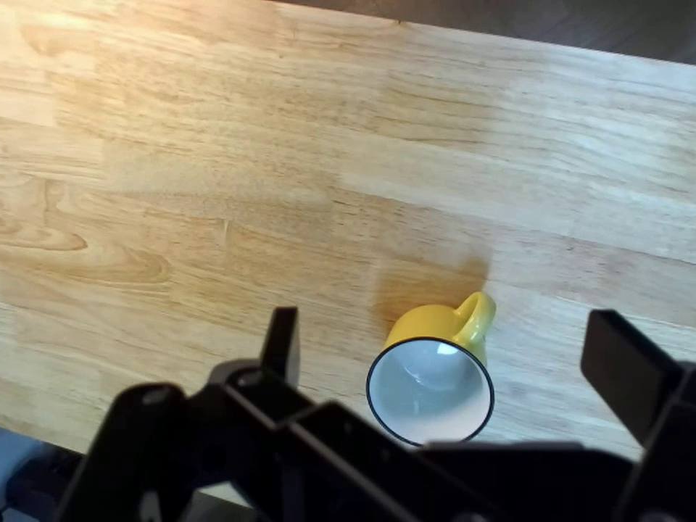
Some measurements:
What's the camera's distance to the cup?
About 0.471 m
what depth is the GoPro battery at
Not found
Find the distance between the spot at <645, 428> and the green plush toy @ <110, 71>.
No green plush toy in this image
